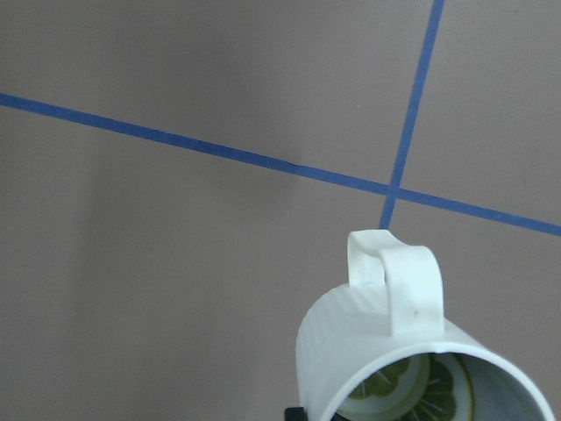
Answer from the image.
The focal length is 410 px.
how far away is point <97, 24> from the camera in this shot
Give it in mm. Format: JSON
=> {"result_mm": 343}
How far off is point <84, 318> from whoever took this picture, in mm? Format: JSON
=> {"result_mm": 367}
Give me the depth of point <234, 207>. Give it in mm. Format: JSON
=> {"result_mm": 368}
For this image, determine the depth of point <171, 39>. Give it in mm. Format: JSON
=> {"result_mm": 349}
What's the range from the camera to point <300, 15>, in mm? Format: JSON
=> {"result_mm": 356}
